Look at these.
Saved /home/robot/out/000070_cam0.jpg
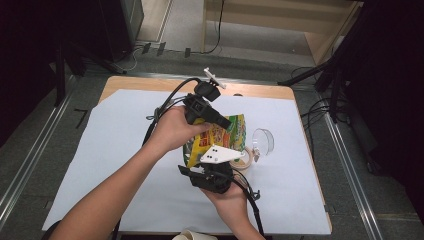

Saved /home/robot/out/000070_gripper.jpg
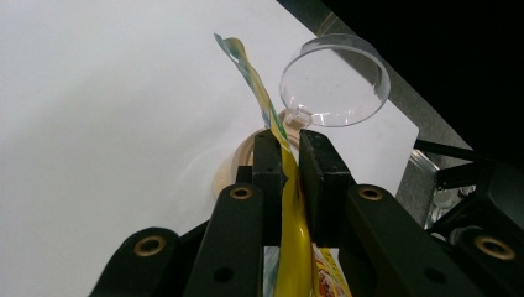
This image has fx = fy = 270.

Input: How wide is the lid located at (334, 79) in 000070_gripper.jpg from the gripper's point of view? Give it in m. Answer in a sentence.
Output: The estimated width of the lid located at (334, 79) in 000070_gripper.jpg is 0.075 meters.
